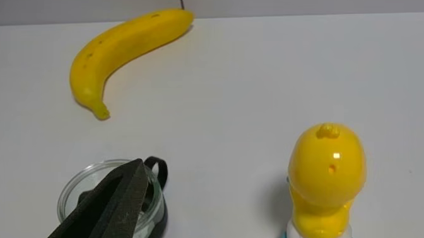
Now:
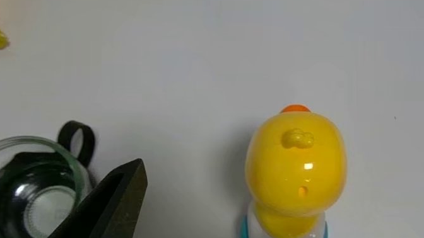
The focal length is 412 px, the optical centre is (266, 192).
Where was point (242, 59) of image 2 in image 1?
[285, 132]
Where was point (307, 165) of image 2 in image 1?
[335, 155]
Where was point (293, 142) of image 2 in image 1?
[324, 132]
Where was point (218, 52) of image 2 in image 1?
[266, 127]
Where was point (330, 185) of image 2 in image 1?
[351, 172]
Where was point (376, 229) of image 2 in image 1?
out of view
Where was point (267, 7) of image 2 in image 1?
[305, 99]
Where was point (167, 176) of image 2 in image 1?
[221, 208]
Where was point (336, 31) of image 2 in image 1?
[359, 116]
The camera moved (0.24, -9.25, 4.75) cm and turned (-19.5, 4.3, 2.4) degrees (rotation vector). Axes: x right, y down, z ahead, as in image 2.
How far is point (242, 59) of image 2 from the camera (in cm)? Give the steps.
Match in image 1: (285, 132)
Lens distortion: small
Without the rotation = (285, 132) rotated by (19.5, -4.3, -2.4) degrees = (248, -25)
Disparity in y = -25 − 59 = -84 px
Pixels from centre = -25 − 192 = -217 px
Depth = (focal length × move down − pixels from centre × move ahead) ÷ disparity = (412 × (-9.25) − (-217) × 4.75) ÷ (-84) = (-3811 − (-1030.75)) ÷ (-84) = -2780.25 ÷ (-84) = 33.1 cm
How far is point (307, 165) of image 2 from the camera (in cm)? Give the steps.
Match in image 1: (335, 155)
Lens distortion: small
Without the rotation = (335, 155) rotated by (19.5, -4.3, -2.4) degrees = (303, 2)
Disparity in y = 2 − 165 = -163 px
Pixels from centre = 2 − 192 = -190 px
Depth = (focal length × move down − pixels from centre × move ahead) ÷ disparity = (412 × (-9.25) − (-190) × 4.75) ÷ (-163) = (-3811 − (-902.5)) ÷ (-163) = -2908.5 ÷ (-163) = 17.8 cm
